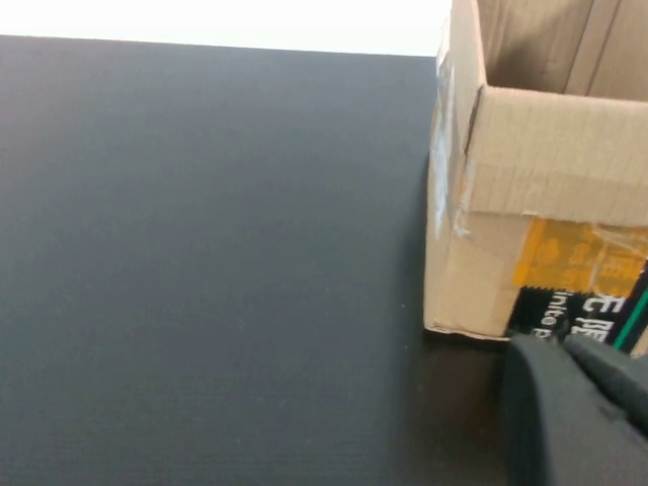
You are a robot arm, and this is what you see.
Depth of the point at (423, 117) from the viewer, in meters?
0.489 m
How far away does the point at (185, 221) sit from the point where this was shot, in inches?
15.1 in
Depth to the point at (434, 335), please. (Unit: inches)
12.4 in
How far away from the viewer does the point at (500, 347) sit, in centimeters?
31.1 cm
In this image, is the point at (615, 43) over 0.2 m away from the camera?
yes
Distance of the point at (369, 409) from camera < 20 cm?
no
